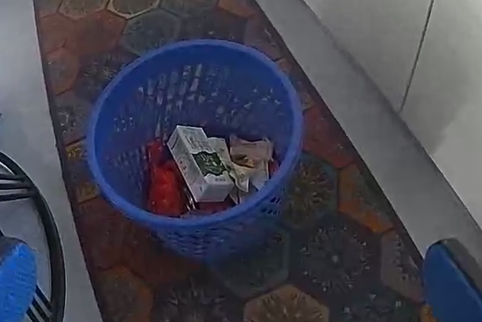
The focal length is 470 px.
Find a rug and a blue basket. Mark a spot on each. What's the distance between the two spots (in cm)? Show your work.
Rug: pixel (331, 284), depth ≈ 64.5 cm
Blue basket: pixel (221, 87), depth ≈ 65.8 cm
Gap across the image ≈ 33.1 cm
Depth gap = 65.8 − 64.5 = 1.3 cm
Distance = √(gap across the image² + depth gap²) = √(33.1² + 1.3²) = 33.1 cm
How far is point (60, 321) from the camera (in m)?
0.632
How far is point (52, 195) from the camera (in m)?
0.773
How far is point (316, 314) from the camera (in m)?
0.622
